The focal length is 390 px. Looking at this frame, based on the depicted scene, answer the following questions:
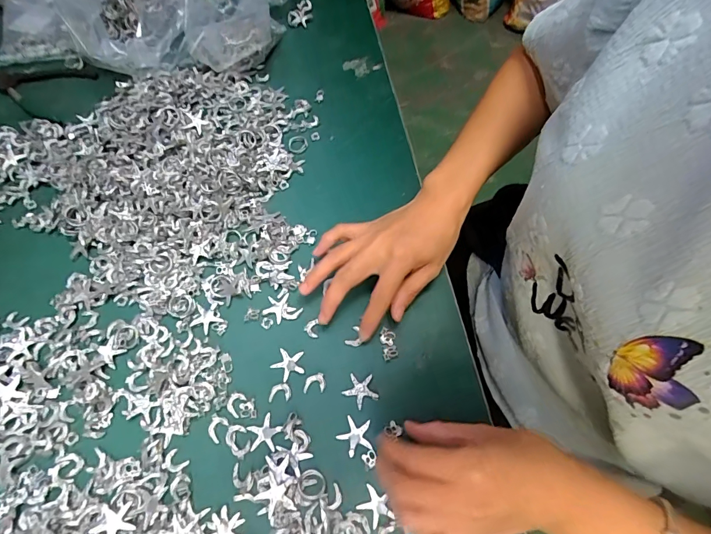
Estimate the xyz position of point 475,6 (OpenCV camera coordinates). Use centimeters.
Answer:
(48.1, -104.6, 158.2)

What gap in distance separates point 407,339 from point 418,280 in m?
0.05

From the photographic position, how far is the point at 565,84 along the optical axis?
0.33 meters

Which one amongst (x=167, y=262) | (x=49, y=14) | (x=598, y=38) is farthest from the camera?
(x=49, y=14)

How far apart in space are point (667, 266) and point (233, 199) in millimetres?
354

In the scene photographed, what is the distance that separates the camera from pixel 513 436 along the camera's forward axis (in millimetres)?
270

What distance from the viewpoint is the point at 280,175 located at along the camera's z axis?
0.42 m

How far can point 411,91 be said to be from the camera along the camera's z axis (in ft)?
4.90

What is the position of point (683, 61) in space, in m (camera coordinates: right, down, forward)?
(0.158, -0.099, 0.190)

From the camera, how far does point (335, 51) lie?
1.673ft

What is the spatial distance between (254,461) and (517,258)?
10.13 inches

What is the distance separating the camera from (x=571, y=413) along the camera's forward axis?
1.228 feet

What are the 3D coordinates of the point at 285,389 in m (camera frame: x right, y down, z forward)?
(-0.059, 0.103, 0.332)

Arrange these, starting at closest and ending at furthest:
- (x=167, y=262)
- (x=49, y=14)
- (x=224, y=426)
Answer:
(x=224, y=426)
(x=167, y=262)
(x=49, y=14)

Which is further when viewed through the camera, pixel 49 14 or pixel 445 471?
pixel 49 14

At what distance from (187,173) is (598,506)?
441 mm

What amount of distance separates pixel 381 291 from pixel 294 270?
9.7 centimetres

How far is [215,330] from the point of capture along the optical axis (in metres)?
0.35

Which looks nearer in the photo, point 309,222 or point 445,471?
point 445,471

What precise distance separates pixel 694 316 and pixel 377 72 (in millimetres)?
426

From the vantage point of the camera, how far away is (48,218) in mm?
404

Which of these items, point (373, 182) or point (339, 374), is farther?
point (373, 182)

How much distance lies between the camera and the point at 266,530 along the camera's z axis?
29.1cm
